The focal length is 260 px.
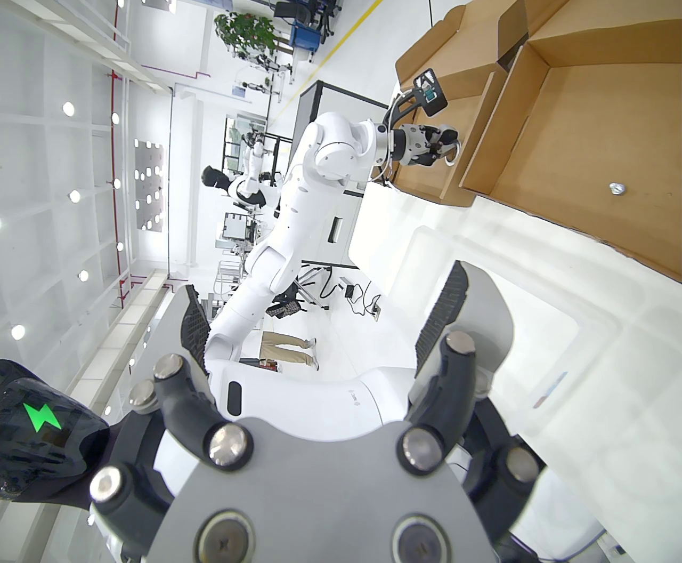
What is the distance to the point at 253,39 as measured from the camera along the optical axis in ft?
13.226

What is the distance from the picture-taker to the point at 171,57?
4402 millimetres

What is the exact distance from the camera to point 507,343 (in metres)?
0.077

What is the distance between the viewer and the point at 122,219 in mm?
5035

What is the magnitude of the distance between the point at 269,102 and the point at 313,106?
191.10 inches

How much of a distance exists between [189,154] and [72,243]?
8.399ft

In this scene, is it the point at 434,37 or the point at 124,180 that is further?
the point at 124,180

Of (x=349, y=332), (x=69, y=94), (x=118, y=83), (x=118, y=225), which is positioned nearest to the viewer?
(x=349, y=332)

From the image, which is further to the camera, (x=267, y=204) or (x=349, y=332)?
(x=349, y=332)

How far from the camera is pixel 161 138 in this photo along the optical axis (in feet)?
16.007

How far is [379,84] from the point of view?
227.3 cm

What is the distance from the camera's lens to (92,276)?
4.578 metres

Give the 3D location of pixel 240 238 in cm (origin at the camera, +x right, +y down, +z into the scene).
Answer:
(-141.7, -56.2, 410.3)

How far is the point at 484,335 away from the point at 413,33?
2.641m

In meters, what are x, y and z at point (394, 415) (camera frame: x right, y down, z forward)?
(0.121, 0.259, 0.461)

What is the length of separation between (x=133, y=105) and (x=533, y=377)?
6643 millimetres

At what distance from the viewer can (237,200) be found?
1873mm

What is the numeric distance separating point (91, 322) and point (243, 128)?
180.56 inches

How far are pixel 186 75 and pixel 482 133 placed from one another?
616.1 centimetres

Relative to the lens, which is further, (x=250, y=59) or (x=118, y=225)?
(x=118, y=225)

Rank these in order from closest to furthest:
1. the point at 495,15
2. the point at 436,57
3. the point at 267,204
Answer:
the point at 495,15, the point at 436,57, the point at 267,204

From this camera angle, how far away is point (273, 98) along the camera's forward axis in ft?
15.954

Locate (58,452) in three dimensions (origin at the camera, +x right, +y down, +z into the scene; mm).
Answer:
(-387, 258, 336)
